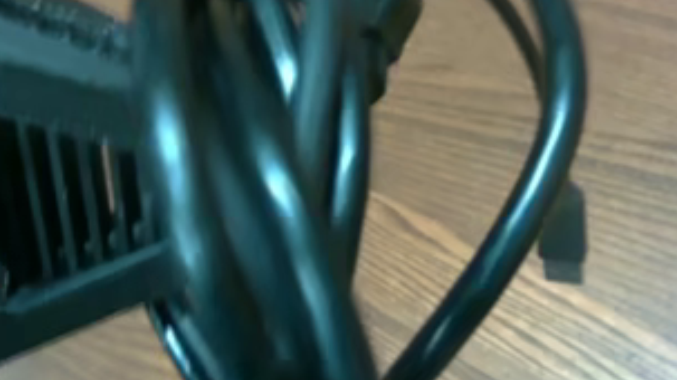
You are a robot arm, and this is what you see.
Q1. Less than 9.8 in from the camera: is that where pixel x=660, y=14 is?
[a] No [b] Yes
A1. a

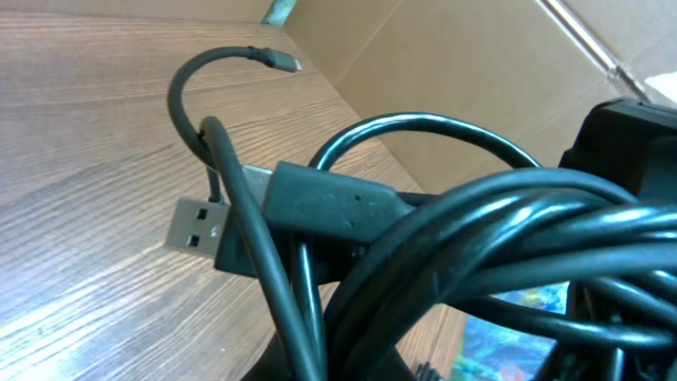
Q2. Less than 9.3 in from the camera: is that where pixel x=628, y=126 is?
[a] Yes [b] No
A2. a

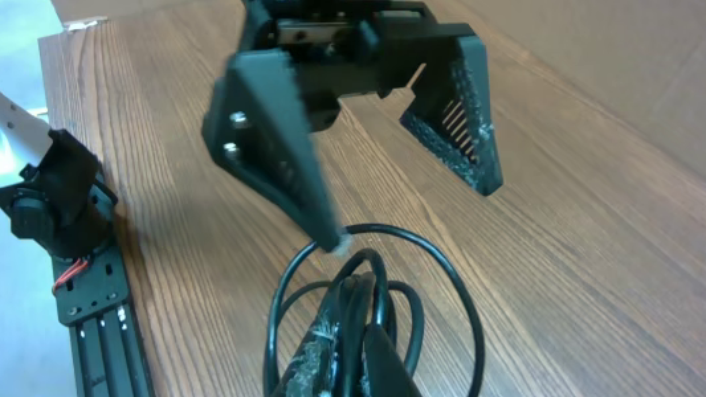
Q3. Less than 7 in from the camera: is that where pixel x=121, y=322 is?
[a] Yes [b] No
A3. b

